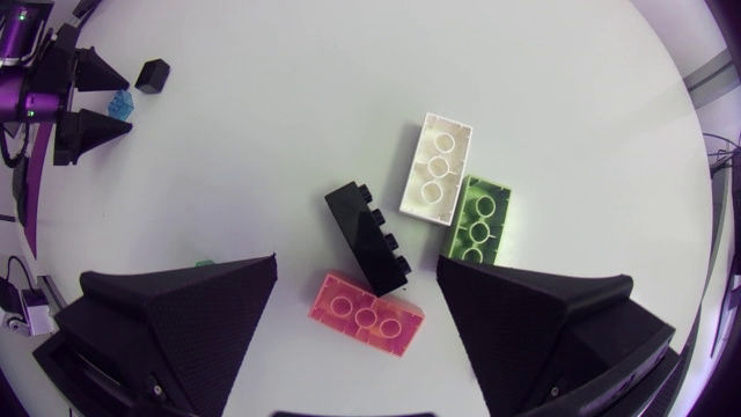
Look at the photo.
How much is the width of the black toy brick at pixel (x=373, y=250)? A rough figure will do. 2cm
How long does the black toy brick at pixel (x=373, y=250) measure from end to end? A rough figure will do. 6cm
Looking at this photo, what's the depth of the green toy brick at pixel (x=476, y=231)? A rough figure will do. 15cm
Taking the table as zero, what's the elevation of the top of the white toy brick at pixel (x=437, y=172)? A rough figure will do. 2cm
